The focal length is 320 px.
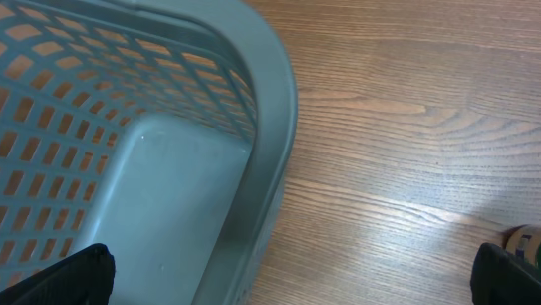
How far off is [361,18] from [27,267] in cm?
50.1

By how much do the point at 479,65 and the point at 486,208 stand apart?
0.582 feet

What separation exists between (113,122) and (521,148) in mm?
499

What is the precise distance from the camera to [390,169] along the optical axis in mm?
391

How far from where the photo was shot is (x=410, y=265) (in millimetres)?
368

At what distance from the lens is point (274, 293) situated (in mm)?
395

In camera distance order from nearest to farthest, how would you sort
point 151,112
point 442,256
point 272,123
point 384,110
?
point 272,123, point 442,256, point 384,110, point 151,112

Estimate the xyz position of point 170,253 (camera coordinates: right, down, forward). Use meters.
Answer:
(-0.127, 0.130, 0.422)

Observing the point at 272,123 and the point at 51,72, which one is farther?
the point at 51,72

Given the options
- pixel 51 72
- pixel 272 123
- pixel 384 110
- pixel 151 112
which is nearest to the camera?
pixel 272 123

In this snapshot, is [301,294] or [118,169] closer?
[301,294]

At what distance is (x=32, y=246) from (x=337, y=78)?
416mm

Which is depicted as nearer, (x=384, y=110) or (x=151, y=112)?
(x=384, y=110)

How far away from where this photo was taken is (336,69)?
1.410ft

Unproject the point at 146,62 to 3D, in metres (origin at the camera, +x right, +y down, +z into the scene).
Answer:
(-0.097, -0.071, 0.258)

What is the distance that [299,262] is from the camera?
396 mm

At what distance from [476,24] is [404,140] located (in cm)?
18.0

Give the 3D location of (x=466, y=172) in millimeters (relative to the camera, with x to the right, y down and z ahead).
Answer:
(232, 24, 371)

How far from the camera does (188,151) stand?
0.441 m

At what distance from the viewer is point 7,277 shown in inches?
13.45

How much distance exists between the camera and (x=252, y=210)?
0.444ft

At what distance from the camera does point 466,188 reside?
1.209 ft

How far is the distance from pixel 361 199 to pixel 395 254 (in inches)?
2.89
